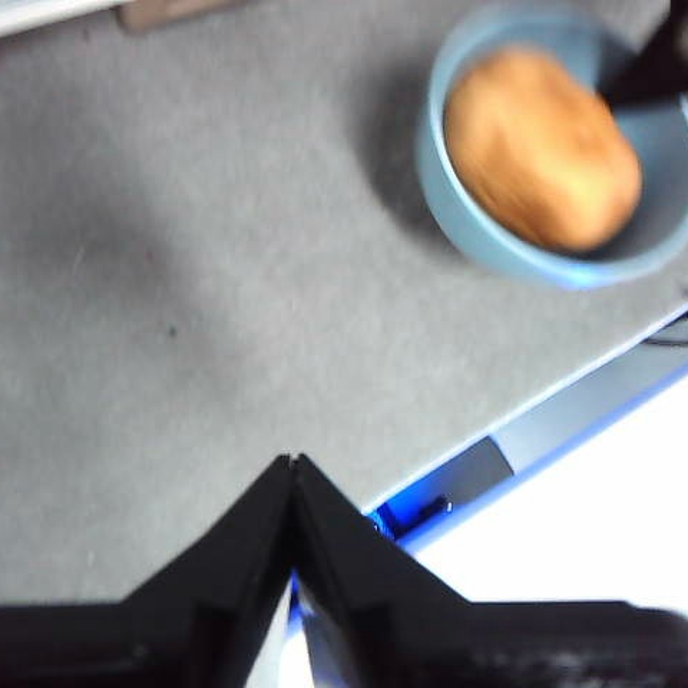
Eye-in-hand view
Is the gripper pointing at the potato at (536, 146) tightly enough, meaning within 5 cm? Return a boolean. False
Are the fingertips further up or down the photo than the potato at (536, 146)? Down
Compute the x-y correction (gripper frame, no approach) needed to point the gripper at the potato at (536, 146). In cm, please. 9.6 cm to the right, then 5.4 cm up
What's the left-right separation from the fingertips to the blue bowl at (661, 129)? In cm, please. 15.8 cm to the right
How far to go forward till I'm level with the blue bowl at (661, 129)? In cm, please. Around 19.1 cm
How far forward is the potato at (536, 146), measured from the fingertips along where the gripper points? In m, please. Around 0.165 m
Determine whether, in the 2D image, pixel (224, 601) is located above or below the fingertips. Below
